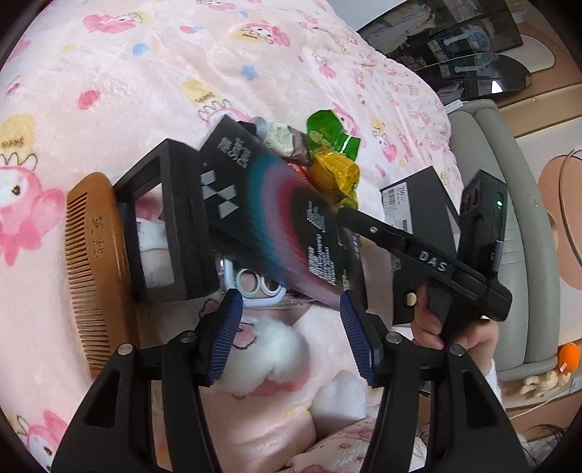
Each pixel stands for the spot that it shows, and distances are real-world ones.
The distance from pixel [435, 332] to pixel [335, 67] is 49cm.
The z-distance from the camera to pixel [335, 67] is 36cm.
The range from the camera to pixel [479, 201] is 14cm.
